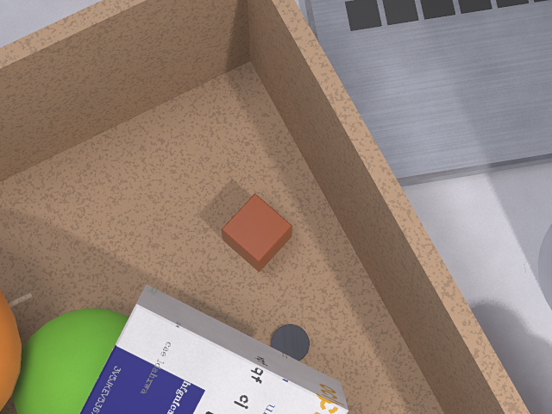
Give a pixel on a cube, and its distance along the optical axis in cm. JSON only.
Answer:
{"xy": [257, 232], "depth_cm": 53.9}

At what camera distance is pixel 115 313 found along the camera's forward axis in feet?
1.658

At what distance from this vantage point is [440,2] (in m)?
0.584

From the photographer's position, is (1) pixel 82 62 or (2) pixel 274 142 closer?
(1) pixel 82 62

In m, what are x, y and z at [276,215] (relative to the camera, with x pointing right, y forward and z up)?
(0.000, 0.541, -0.004)

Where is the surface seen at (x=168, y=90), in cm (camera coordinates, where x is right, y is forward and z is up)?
(-5.3, 56.9, 5.7)

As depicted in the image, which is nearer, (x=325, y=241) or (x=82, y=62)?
(x=82, y=62)

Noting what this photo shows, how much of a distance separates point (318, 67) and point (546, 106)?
161 millimetres

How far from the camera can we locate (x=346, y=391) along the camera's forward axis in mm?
544

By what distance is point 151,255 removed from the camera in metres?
0.560

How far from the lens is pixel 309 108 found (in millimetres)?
501

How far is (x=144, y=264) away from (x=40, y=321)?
5.7 cm

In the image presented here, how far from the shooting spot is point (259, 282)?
0.557 meters

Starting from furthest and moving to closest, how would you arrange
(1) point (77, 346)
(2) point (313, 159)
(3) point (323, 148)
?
1. (2) point (313, 159)
2. (3) point (323, 148)
3. (1) point (77, 346)

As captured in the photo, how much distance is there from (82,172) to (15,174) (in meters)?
0.033

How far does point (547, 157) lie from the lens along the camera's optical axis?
0.566 metres

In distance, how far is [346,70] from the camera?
576 mm

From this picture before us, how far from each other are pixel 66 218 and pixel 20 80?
0.104 meters
